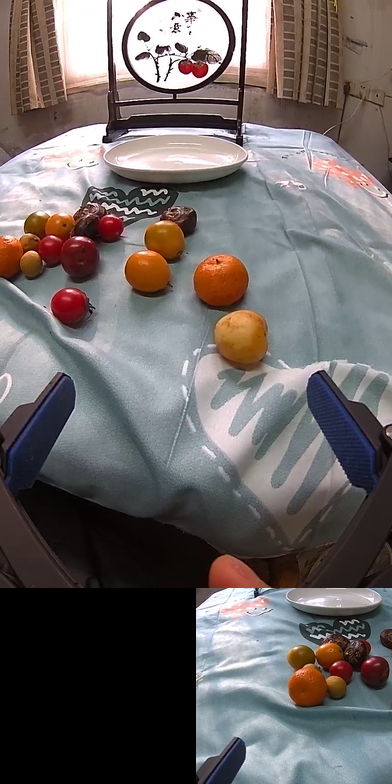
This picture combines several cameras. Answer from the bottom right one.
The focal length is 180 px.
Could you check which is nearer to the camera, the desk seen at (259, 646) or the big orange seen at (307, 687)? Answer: The big orange is the nearer one.
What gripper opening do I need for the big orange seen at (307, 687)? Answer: I'd estimate 4.5 centimetres.
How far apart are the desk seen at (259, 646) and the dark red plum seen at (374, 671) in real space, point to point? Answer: Straight line: 21.3 centimetres.
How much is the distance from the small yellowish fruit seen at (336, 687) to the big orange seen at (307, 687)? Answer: ~3.9 centimetres
